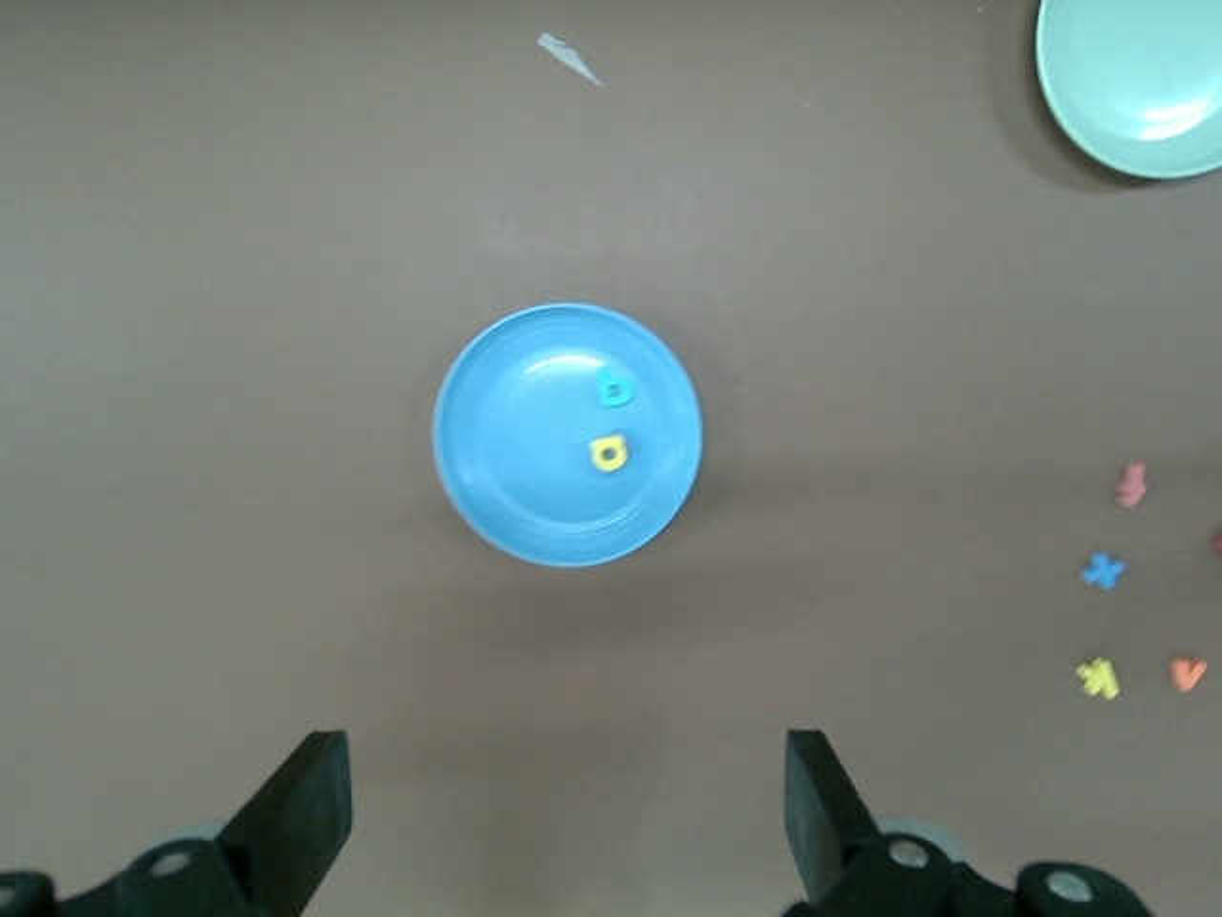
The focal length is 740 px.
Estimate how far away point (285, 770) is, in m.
0.132
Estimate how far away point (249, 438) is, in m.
0.572
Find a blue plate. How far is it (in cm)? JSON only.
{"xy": [566, 419], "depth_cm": 56.5}
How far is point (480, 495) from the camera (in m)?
0.566
